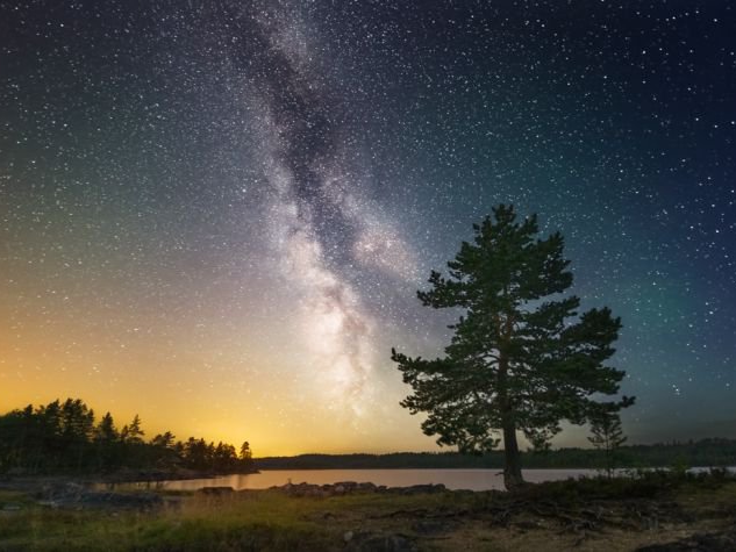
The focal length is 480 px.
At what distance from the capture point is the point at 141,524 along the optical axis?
15.9m

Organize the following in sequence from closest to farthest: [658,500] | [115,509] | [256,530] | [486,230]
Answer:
[256,530]
[658,500]
[115,509]
[486,230]

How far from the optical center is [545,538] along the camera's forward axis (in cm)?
1395

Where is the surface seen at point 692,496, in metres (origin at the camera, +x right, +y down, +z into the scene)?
(12.09, 8.26, 18.03)

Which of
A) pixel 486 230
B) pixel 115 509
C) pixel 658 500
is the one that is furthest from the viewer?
pixel 486 230

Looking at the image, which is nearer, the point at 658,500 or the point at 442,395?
the point at 658,500

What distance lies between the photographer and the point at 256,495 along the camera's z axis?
2953 centimetres

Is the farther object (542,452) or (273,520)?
(542,452)

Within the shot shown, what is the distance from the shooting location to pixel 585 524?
1486 cm

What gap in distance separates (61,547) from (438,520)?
1183cm

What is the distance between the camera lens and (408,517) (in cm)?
1849

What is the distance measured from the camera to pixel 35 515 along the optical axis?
63.0ft

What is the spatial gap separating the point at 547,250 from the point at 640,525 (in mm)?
17421

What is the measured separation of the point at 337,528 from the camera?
1602 cm

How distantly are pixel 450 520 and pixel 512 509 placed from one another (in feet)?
8.46

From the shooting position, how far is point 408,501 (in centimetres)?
2393

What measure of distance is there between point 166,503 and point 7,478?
225ft

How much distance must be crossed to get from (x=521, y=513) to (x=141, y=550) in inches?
506

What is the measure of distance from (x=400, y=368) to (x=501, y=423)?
6.45 meters

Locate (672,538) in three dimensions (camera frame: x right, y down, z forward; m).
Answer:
(7.79, 6.73, 12.36)

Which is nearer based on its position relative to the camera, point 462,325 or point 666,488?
point 666,488

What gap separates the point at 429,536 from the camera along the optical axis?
1464cm

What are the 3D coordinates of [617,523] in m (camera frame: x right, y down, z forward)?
(7.69, 7.63, 14.83)
